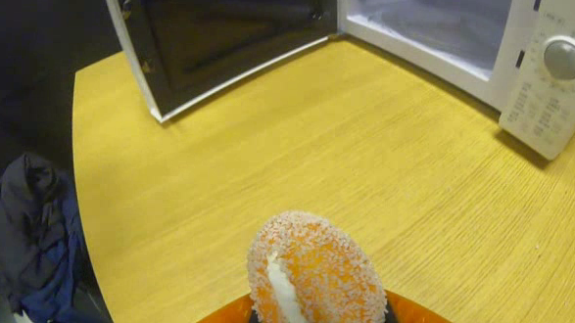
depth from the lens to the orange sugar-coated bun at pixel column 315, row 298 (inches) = 4.3
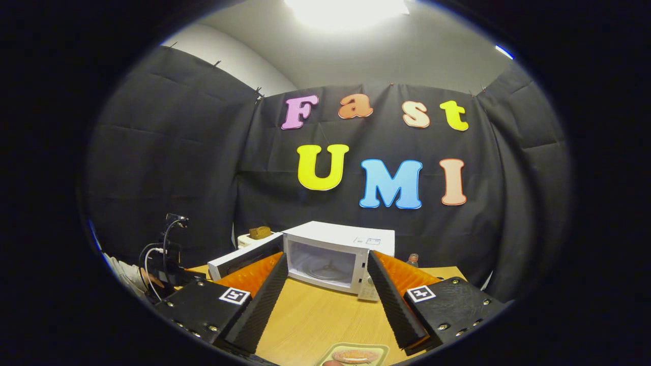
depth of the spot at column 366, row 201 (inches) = 34.8
